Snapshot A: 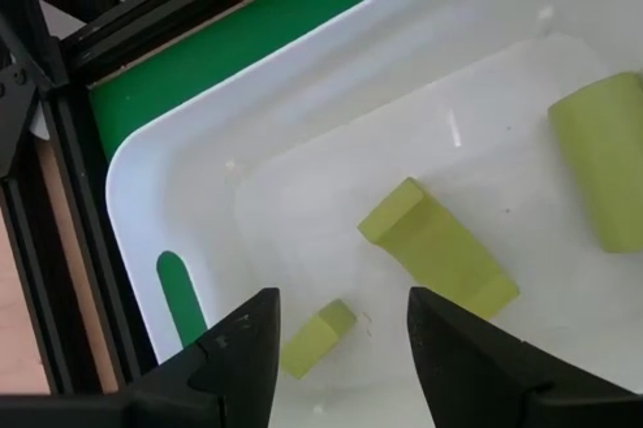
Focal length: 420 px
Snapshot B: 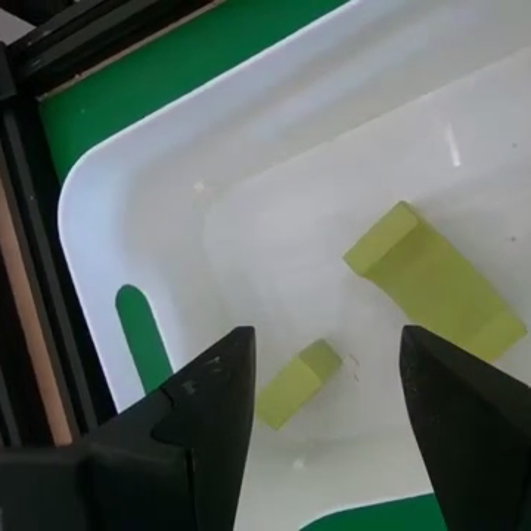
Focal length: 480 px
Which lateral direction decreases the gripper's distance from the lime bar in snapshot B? Right.
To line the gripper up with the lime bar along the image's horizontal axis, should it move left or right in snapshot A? Right.
